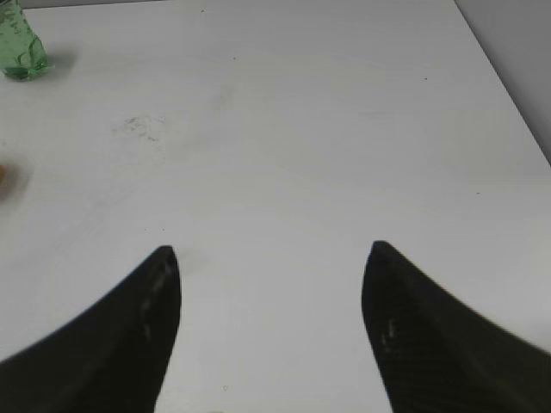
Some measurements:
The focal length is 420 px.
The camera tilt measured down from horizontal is 55 deg.
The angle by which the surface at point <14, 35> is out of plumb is 2 deg.
